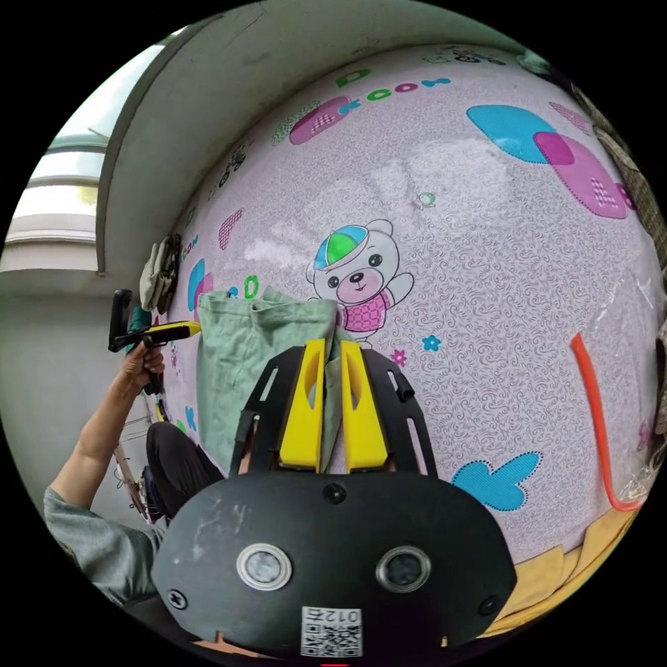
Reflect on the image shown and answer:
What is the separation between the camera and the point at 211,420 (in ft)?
1.210

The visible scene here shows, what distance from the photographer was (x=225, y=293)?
0.349 meters

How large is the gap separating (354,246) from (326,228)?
0.052 m

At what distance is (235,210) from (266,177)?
110 millimetres

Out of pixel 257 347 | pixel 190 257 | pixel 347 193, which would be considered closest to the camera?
pixel 347 193

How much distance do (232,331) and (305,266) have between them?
7.01 inches

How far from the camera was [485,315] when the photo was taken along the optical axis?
0.461ft

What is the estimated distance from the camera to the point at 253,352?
0.290 meters

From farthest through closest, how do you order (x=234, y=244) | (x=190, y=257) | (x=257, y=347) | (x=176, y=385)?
(x=176, y=385) → (x=190, y=257) → (x=234, y=244) → (x=257, y=347)

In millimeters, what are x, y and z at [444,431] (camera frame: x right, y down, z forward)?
(105, 93, 154)

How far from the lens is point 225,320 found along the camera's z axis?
334mm

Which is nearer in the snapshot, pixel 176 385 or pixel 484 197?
pixel 484 197

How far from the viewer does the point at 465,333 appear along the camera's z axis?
150 millimetres

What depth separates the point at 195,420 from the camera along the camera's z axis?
0.486m

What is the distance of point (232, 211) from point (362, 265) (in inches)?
15.07

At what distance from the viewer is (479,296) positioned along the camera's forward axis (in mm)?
143

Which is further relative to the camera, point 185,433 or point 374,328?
point 185,433

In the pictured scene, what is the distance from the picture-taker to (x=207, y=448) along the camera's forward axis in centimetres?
39.8

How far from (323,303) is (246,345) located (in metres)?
0.167

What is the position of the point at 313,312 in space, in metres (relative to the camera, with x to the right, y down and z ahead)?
(-0.022, -0.024, 0.216)

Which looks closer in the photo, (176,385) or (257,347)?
(257,347)

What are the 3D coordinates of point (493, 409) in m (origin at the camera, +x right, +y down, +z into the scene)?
(0.143, 0.067, 0.132)

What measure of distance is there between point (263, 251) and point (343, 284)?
0.565ft
